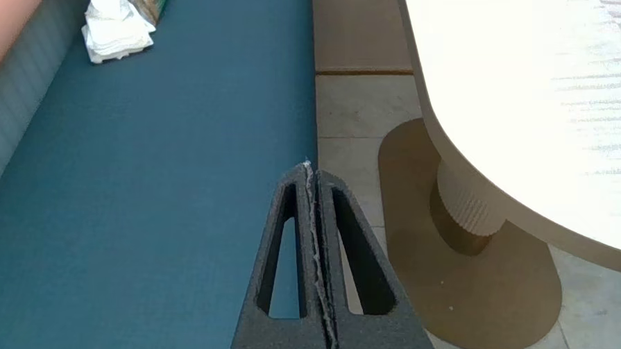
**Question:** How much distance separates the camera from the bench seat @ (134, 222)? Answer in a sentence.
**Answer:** The camera's distance to the bench seat @ (134, 222) comes out to 65.8cm.

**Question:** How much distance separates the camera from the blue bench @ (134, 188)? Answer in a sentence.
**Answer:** The camera's distance to the blue bench @ (134, 188) comes out to 70.0cm.

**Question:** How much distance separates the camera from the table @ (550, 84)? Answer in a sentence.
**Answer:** The camera's distance to the table @ (550, 84) comes out to 40.1cm.

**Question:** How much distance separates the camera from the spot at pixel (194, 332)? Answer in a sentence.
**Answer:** The camera's distance to the spot at pixel (194, 332) comes out to 55.5cm.

